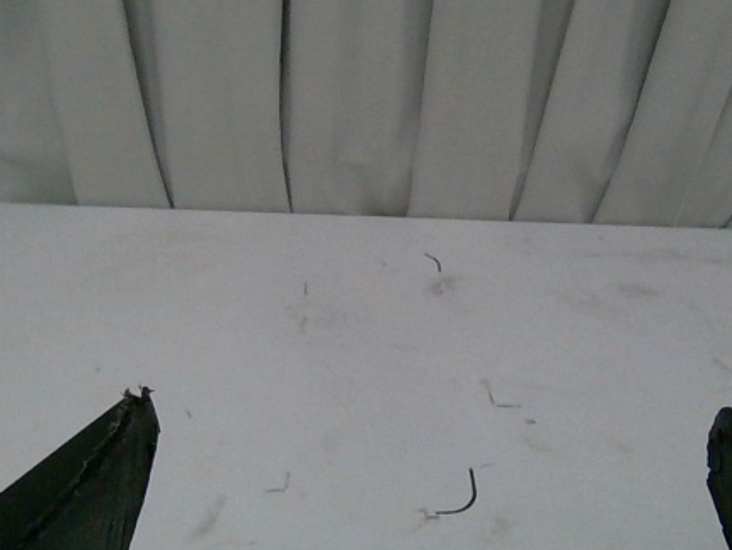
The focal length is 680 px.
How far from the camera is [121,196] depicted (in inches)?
27.06

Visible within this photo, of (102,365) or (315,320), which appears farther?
(315,320)

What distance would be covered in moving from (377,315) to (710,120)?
355 mm

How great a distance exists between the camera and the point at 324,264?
0.62 m

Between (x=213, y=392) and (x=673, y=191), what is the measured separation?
1.596 feet

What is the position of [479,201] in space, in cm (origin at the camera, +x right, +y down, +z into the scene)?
(11.5, -7.5, 68.9)

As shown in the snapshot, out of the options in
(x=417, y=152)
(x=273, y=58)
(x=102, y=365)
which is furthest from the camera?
(x=417, y=152)

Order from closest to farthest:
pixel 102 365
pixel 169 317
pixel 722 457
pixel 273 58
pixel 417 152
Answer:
pixel 722 457 < pixel 102 365 < pixel 169 317 < pixel 273 58 < pixel 417 152

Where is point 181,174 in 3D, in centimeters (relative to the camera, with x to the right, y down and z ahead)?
(-18.3, -10.0, 66.9)

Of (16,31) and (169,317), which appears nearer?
(169,317)

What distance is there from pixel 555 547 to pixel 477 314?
0.22 m

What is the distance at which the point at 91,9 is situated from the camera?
0.56 meters

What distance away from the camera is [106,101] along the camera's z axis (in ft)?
2.01

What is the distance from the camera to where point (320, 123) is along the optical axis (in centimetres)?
63.2

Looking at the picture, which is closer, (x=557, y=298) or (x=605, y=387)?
(x=605, y=387)

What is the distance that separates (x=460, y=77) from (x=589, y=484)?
353 millimetres

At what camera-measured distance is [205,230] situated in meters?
0.67

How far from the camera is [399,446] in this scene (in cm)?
44.0

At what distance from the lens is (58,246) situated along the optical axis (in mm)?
633

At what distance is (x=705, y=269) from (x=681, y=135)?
0.425 ft

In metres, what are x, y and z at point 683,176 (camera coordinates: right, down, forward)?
(0.310, -0.096, 0.658)

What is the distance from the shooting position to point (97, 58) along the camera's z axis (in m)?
0.59

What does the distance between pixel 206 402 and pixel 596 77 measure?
433mm
